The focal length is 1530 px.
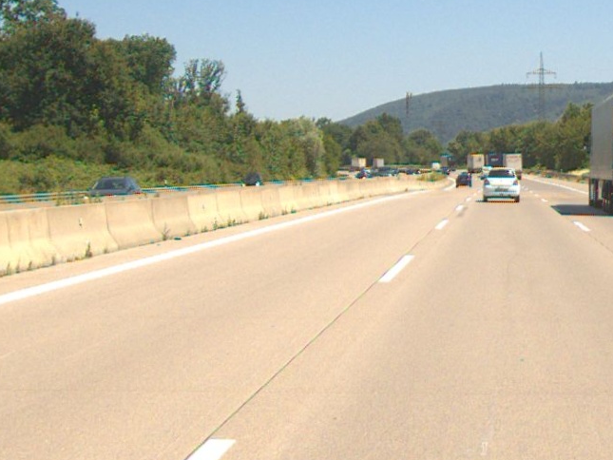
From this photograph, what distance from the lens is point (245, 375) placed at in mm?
11387

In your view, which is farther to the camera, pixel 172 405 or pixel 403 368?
pixel 403 368

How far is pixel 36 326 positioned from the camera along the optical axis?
49.3 feet

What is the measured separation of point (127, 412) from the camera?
979 cm

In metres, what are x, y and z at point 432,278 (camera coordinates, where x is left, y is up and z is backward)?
(-1.73, -0.64, -21.09)

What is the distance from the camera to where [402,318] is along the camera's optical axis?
15.5m

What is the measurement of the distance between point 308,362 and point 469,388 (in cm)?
184

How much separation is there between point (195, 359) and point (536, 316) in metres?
4.59

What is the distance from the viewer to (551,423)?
9065 mm

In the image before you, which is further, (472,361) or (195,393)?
(472,361)

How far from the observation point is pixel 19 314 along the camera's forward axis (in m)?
16.3

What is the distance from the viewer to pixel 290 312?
1633 cm

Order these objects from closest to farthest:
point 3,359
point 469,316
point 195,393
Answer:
1. point 195,393
2. point 3,359
3. point 469,316

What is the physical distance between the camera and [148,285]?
1986 cm

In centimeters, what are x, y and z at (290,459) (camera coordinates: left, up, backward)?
(7, -113, -814)

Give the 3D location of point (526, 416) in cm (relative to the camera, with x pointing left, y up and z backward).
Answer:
(-134, -109, -938)

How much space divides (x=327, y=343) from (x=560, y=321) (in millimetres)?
2769

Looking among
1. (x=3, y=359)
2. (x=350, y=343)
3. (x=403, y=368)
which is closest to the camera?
(x=403, y=368)

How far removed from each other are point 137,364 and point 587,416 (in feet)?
13.0

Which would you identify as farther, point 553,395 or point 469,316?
point 469,316

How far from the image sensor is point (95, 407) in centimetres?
1014

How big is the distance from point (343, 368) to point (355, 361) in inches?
16.6

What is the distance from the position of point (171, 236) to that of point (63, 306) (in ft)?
47.8
